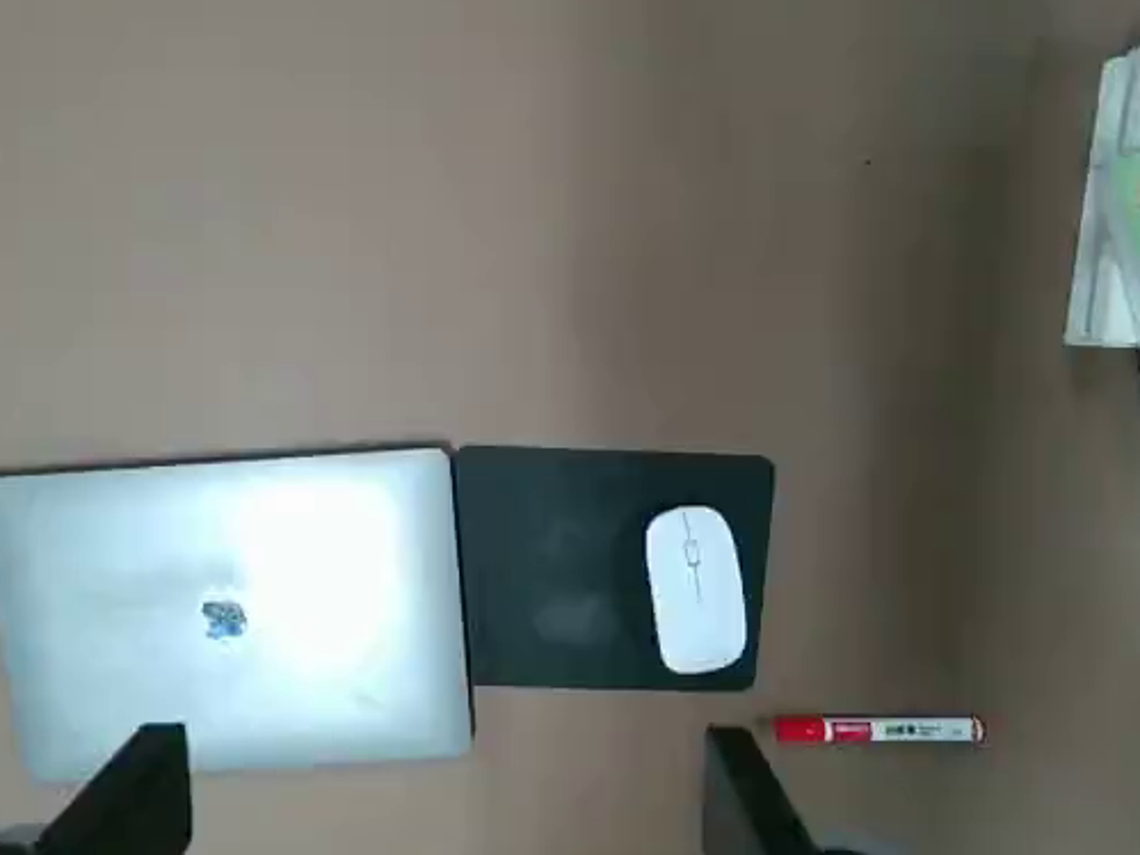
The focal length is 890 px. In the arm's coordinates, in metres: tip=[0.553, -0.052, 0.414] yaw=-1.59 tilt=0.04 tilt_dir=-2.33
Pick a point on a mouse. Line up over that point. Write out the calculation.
Mouse: pixel (695, 581)
Spot straight below the gripper: (477, 429)
Error right in the picture ≈ 0.138 m
Error up in the picture ≈ -0.095 m
Picture right, in the arm's axes = (cos(yaw), sin(yaw)) = (cos(-1.59), sin(-1.59)) = (-0.019, -1.000)
Picture up, in the arm's axes = (-sin(yaw), cos(yaw)) = (1.000, -0.019)
Move = error right * picture right + error up * picture up = 0.138 * (-0.019, -1.000) + (-0.095) * (1.000, -0.019) = (-0.098, -0.136) m
Target = tip + move = (0.553, -0.052) + (-0.098, -0.136) = (0.455, -0.188) m
Distance to move = sqrt((-0.098)^2 + (-0.136)^2) = 0.168 m
Already lined up (within 0.02 m)? 0.168 >= 0.02, so no
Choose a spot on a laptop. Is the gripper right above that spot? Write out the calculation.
Laptop: pixel (263, 604)
Spot straight below the gripper: (477, 429)
Error right in the picture ≈ -0.139 m
Error up in the picture ≈ -0.113 m
Picture right, in the arm's axes = (cos(yaw), sin(yaw)) = (cos(-1.59), sin(-1.59)) = (-0.019, -1.000)
Picture up, in the arm's axes = (-sin(yaw), cos(yaw)) = (1.000, -0.019)
Move = error right * picture right + error up * picture up = -0.139 * (-0.019, -1.000) + (-0.113) * (1.000, -0.019) = (-0.110, 0.141) m
Target = tip + move = (0.553, -0.052) + (-0.110, 0.141) = (0.443, 0.089) m
Distance to move = sqrt((-0.110)^2 + 0.141^2) = 0.179 m
Lined up (within 0.02 m)? 0.179 >= 0.02, so no
